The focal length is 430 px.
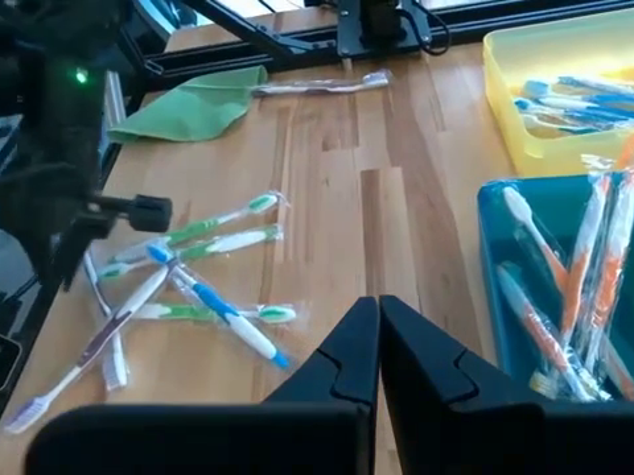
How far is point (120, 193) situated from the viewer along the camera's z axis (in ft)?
1.71

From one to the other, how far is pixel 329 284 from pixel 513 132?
23.0cm

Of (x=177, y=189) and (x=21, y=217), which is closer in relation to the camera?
(x=21, y=217)

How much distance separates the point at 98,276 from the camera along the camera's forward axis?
1.453ft

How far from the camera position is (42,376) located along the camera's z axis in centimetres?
38.7

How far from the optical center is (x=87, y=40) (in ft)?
1.06

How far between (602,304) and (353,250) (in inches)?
8.07

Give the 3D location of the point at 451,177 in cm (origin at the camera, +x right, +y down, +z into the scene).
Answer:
(13.8, -6.2, 43.1)

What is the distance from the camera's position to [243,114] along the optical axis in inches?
22.16

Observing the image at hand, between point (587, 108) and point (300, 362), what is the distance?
39.5 cm

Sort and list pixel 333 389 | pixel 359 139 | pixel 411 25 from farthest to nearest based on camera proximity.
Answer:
pixel 411 25 → pixel 359 139 → pixel 333 389

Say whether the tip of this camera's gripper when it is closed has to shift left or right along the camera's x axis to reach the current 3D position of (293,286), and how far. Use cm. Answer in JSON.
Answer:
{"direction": "left", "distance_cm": 3.7}

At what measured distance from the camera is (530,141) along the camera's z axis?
0.36m

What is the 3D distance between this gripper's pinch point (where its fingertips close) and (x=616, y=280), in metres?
0.26

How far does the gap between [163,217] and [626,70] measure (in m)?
0.53

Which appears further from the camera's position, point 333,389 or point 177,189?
point 177,189

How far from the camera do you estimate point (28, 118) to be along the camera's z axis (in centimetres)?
32.6

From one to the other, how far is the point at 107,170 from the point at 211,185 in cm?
15.7

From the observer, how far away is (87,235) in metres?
0.38

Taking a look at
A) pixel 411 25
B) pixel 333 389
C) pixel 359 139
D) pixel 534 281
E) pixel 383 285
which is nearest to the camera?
pixel 333 389

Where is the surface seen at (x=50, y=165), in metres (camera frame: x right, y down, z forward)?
(-0.195, -0.053, 0.324)

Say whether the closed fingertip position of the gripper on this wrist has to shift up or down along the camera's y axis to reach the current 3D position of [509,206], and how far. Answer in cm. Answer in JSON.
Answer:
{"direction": "up", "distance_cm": 4.3}

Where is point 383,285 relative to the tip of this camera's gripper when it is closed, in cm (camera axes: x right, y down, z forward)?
(4.2, 2.4, 26.4)

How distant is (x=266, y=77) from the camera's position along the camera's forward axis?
60.6 cm

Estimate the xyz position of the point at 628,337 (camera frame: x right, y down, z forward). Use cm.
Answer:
(22.3, 7.2, 29.1)

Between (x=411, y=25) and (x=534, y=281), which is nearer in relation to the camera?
(x=534, y=281)

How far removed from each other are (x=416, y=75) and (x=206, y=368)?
1.414 ft
